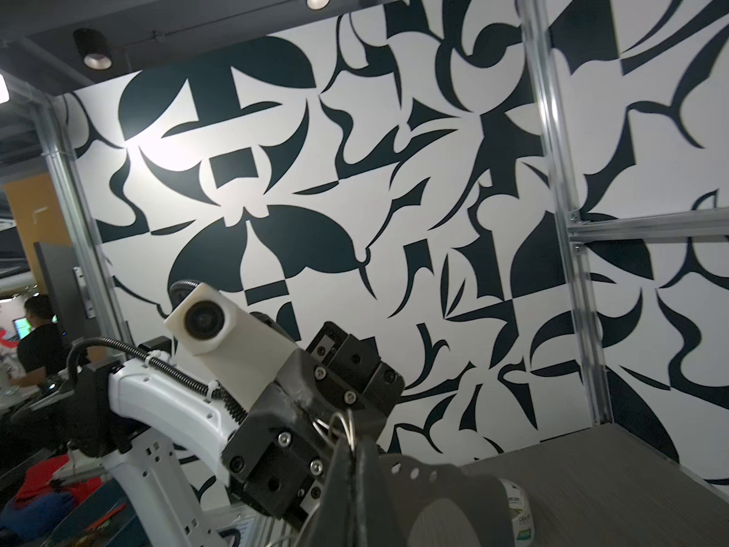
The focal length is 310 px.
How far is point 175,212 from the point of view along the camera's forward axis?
0.662m

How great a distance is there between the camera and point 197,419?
31.1cm

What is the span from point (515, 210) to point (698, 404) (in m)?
0.436

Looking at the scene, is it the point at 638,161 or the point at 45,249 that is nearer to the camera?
the point at 638,161

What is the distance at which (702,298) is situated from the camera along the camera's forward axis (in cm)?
48.3

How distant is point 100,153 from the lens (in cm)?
64.6

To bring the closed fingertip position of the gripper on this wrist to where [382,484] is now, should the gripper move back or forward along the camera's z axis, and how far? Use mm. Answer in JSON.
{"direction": "back", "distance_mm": 20}

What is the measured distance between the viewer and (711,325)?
0.479m

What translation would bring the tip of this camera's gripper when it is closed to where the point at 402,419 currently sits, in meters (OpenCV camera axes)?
(0.093, 0.275, 0.636)

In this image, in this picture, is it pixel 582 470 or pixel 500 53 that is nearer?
pixel 582 470

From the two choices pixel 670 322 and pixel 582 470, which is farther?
pixel 582 470

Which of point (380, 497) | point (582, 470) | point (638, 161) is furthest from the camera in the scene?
point (582, 470)

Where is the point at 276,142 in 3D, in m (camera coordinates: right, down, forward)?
(-0.193, -0.265, 0.662)

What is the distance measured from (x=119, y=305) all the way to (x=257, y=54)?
0.598m

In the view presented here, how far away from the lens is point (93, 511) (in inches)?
28.73

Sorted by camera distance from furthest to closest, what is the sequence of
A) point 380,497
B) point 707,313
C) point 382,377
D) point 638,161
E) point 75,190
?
1. point 75,190
2. point 638,161
3. point 707,313
4. point 382,377
5. point 380,497

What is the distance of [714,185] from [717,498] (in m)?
0.445

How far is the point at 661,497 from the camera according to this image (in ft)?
1.655

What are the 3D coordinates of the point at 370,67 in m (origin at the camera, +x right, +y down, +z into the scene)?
(0.010, -0.414, 0.662)

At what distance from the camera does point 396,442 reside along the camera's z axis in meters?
0.733

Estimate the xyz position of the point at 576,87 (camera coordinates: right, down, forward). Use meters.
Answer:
(0.411, -0.337, 0.613)

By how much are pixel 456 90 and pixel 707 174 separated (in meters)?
0.438

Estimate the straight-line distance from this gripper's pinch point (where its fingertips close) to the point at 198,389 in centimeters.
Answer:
30.9

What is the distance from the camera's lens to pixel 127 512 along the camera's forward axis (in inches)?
29.14

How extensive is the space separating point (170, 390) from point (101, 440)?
0.126m

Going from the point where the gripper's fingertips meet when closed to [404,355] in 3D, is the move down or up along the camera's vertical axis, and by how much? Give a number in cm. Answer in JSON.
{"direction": "down", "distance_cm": 12.9}

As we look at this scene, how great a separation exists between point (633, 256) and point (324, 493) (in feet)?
2.358
